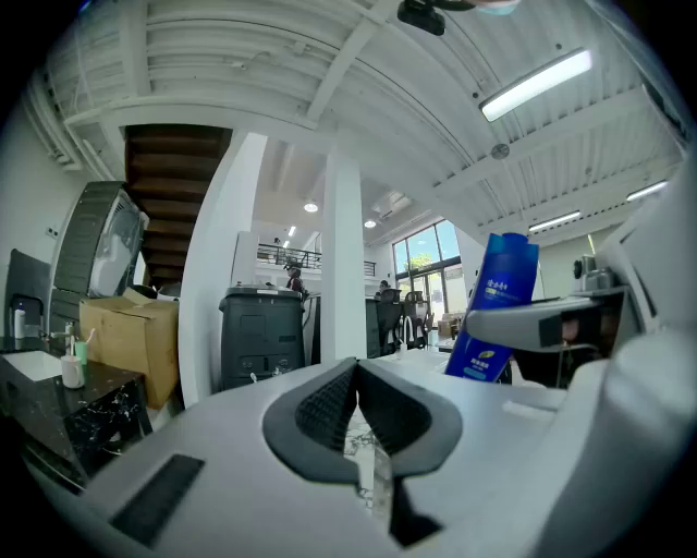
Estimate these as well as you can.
Input: closer one? the spot at [400, 176] / the spot at [424, 316]
Output: the spot at [400, 176]
Input: Depth reading at the spot at [203, 264] (meters)?
Output: 0.76 m
Input: Check if the spot at [410, 235] is closer to camera than the spot at [408, 302].
Output: nope
